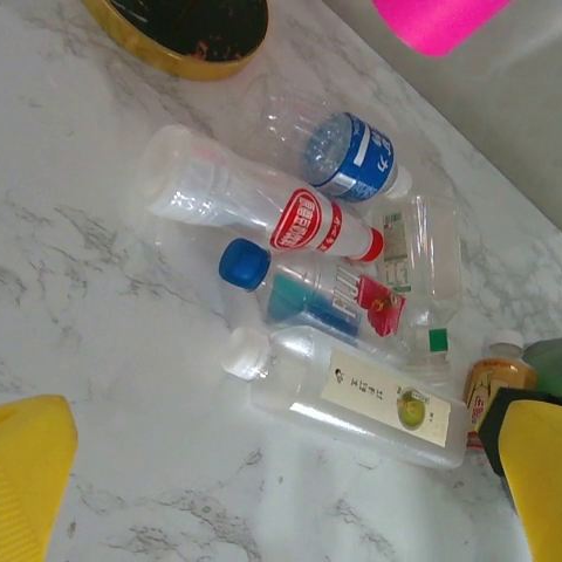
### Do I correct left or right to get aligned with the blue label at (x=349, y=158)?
Right

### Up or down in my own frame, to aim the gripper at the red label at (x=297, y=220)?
Down

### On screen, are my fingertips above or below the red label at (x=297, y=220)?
Below

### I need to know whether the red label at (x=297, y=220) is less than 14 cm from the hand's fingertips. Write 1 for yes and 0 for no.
0

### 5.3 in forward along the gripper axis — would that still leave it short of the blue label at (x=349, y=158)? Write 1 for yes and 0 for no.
1

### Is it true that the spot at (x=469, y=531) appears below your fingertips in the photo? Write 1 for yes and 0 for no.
1

